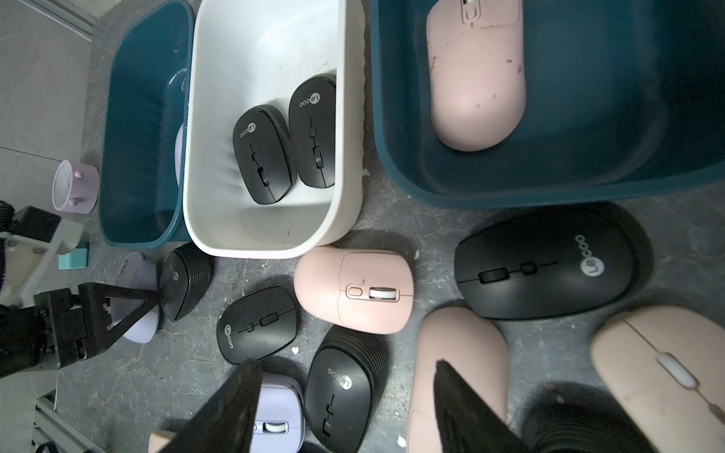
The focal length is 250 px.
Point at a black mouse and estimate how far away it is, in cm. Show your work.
Pixel: (348, 369)
Endpoints: (307, 382), (379, 399)
Apparent size = sqrt((379 - 307)**2 + (399 - 382)**2) = 74 px
True size ~ 5.9 cm
Distance from the camera = focal length * true size / apparent size = 250 * 5.9 / 74 = 19.9 cm
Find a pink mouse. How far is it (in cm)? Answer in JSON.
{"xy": [353, 287], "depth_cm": 18.6}
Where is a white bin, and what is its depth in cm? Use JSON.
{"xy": [265, 44], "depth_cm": 28.0}
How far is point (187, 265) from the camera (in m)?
0.280
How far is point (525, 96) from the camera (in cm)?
16.6
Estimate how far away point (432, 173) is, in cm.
19.7
